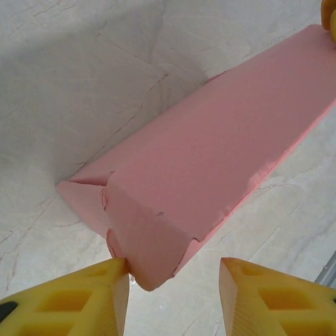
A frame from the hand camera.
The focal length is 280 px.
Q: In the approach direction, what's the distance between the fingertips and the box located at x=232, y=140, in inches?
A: I'd say 0.7 inches.
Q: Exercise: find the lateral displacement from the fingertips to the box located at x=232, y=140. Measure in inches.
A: Maybe 0.7 inches right.
